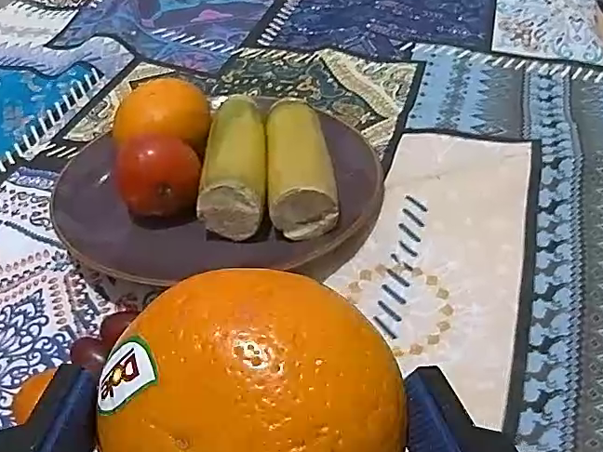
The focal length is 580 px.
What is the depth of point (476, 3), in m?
0.481
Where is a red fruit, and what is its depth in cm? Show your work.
Location: (155, 171)
Edge pixels: (158, 136), (158, 217)
Apparent size = 217 - 136 = 81 px
Real size ~ 4.4 cm
Depth = focal length * real size / apparent size = 580 * 4.4 / 81 = 31.5 cm
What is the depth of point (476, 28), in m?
0.463
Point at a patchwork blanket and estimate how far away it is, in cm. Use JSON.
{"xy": [558, 246], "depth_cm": 27.7}
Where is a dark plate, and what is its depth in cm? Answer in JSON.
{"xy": [103, 238], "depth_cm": 31.2}
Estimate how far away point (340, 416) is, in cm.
9.7
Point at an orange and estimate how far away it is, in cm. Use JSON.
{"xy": [248, 402], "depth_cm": 9.6}
